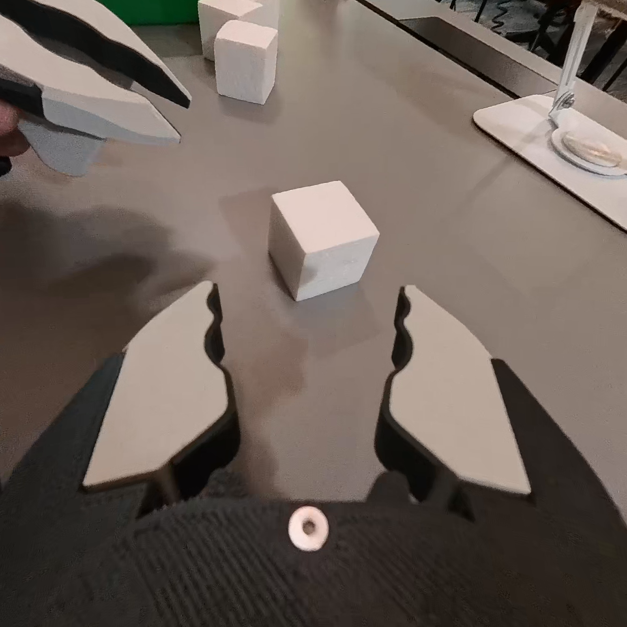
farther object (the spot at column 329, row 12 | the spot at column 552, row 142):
spot at column 329, row 12
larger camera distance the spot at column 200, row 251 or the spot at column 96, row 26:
spot at column 200, row 251
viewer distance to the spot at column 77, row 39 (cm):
15
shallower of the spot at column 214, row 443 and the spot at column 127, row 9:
spot at column 214, row 443
